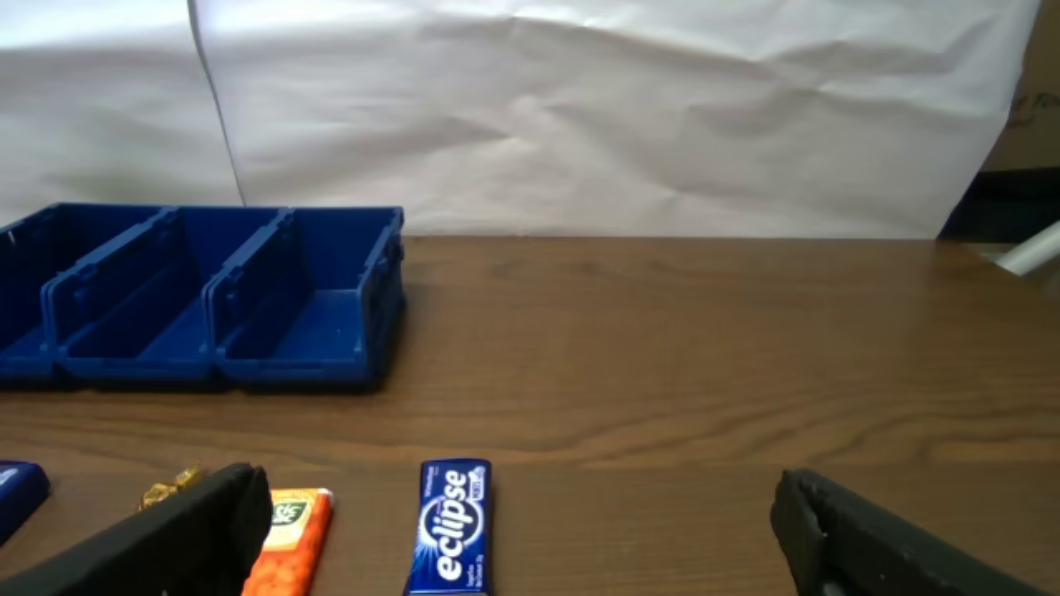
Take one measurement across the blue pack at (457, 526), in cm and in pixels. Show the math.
Physical span: about 3.5 cm
Edge pixels: (418, 526), (489, 526)
Span in the image = 489 - 418 = 71 px
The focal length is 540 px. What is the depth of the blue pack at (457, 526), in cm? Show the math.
Depth = focal length * physical span / span in the image = 540 * 3.5 / 71 = 26.6 cm
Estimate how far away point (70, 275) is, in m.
0.353
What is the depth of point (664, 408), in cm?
37.4
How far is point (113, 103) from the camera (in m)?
0.542
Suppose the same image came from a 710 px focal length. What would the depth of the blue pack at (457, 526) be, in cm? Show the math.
Depth = focal length * physical span / span in the image = 710 * 3.5 / 71 = 35.0 cm
